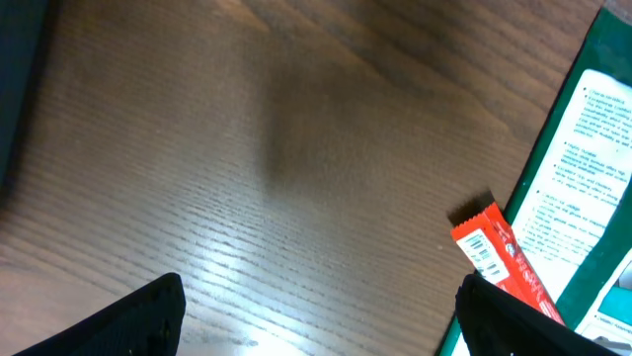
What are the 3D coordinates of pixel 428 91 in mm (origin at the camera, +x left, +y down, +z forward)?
(-66, -53, 194)

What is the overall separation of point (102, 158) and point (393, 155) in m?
0.174

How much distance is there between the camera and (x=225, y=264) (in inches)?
7.83

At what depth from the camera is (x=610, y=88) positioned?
0.632ft

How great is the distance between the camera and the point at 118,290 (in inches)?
7.75

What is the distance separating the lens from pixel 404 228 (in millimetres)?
202

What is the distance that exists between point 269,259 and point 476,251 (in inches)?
4.96

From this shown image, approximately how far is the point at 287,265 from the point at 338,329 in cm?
5.5

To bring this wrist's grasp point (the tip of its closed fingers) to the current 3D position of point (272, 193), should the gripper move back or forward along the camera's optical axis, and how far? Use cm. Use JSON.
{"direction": "forward", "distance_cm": 10.0}

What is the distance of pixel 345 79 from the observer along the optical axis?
7.50 inches

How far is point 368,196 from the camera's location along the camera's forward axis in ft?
0.653

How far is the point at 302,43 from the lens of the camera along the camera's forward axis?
7.36 inches

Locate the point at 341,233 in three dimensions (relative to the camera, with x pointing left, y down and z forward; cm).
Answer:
(-1.4, 3.4, 20.1)

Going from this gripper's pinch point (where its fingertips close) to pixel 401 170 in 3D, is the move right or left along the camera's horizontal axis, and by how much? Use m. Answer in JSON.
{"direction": "right", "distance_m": 0.052}

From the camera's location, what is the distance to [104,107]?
7.27 inches

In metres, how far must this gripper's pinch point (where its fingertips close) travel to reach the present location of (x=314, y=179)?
0.106

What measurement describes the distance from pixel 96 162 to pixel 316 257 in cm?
14.3

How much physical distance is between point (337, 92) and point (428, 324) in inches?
6.34

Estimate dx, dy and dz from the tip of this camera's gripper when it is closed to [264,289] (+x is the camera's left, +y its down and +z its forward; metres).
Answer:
(0.034, 0.036, 0.107)

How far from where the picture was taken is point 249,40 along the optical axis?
185 millimetres

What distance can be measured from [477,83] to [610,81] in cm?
8.0

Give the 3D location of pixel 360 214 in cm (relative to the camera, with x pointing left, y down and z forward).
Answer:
(-2.6, 2.2, 20.0)
